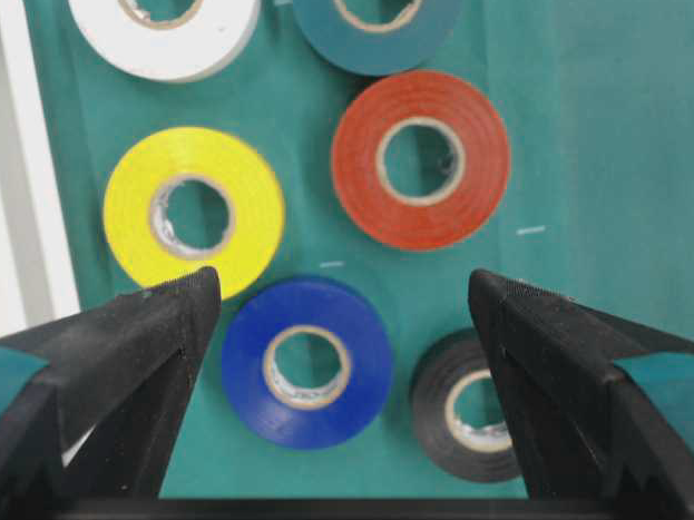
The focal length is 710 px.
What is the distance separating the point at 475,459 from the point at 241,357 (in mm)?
113

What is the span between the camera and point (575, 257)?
0.33 m

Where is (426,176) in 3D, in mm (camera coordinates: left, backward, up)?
(-35, -317, 37)

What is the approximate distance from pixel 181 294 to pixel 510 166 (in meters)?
0.21

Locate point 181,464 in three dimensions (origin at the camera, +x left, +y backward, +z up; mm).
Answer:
(79, -338, -98)

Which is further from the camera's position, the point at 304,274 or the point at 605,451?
the point at 304,274

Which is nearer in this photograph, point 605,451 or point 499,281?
point 605,451

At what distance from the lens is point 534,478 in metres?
0.13

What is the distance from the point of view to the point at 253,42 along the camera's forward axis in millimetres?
309

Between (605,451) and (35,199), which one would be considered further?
(35,199)

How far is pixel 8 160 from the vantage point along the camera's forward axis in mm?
322

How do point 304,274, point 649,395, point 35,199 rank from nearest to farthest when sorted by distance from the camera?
point 649,395, point 35,199, point 304,274

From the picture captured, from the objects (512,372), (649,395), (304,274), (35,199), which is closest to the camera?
(649,395)

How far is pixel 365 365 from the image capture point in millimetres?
310

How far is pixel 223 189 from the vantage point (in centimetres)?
29.9

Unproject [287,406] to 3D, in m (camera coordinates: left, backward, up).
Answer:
(0.026, -0.314, -0.065)

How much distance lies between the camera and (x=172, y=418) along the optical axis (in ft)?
0.45

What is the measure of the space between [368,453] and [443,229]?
4.51 inches

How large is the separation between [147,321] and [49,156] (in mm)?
196

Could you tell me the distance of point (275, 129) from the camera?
0.31 metres

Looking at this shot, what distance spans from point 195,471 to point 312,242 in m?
0.12

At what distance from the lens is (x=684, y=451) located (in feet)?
0.28

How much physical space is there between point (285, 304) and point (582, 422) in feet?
0.69
